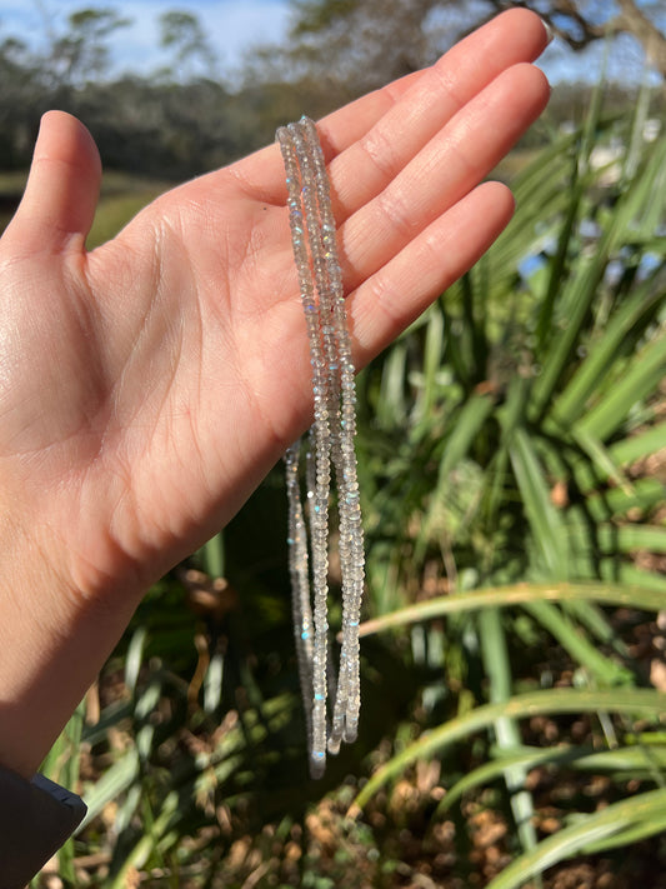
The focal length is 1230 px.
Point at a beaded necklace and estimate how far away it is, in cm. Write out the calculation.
Pixel: (321, 458)
Endpoints: (306, 118), (321, 773)
Size in the image = √((321 − 306)² + (773 − 118)²) = 655 px
True size ≈ 17.5 cm
Depth = focal length × true size / size in the image = 1230 × 17.5 / 655 = 32.9 cm
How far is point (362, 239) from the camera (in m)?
0.328
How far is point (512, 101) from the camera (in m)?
0.314
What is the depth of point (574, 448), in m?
0.441
